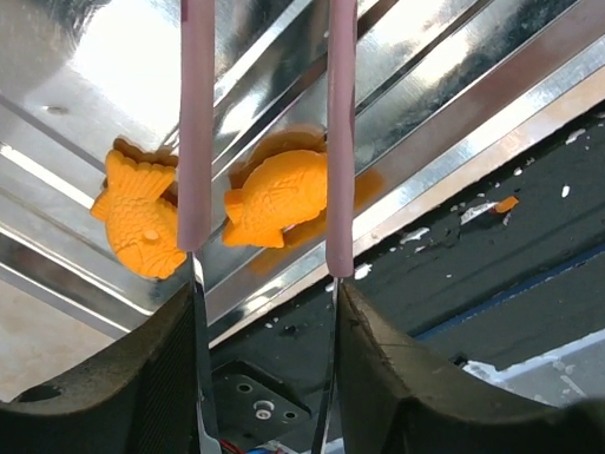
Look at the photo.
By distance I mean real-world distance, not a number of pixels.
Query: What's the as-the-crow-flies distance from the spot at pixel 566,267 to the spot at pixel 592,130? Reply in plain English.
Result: Straight line: 72 mm.
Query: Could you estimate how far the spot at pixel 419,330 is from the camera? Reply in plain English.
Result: 282 mm or so.
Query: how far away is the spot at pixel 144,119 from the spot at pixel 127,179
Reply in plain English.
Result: It's about 26 mm.
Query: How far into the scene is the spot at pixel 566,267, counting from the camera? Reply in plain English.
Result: I'd say 247 mm.
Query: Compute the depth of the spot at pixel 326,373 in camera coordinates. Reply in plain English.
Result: 308 mm from the camera.
